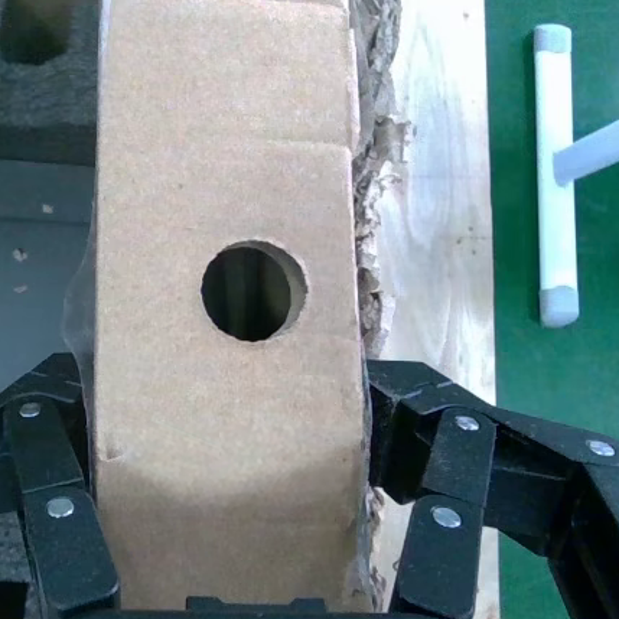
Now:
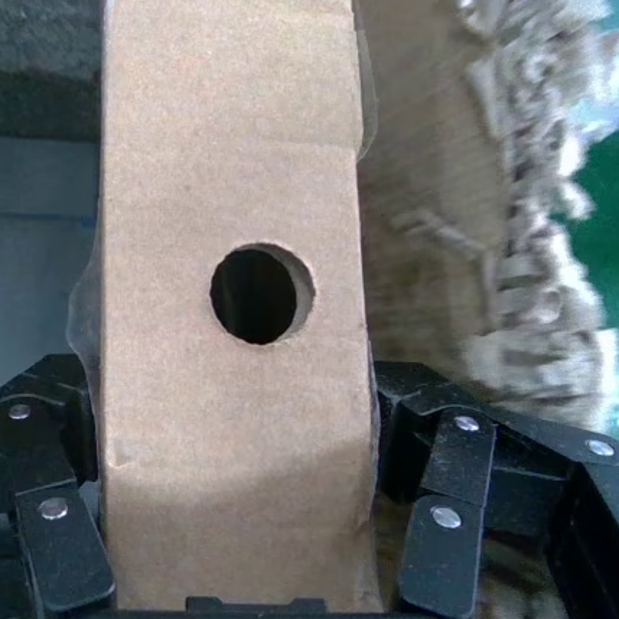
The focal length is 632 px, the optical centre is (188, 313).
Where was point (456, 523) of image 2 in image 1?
on the gripper
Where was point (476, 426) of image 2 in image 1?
on the gripper
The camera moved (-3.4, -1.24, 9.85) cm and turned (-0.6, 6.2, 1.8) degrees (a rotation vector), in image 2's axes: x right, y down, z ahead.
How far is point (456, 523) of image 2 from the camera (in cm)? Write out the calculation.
In image 1: it moves with the camera, so can't triangulate
Depth by eye: about 8.7 cm
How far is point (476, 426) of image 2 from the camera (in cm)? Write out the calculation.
In image 1: it moves with the camera, so can't triangulate
Depth by eye: about 11.0 cm
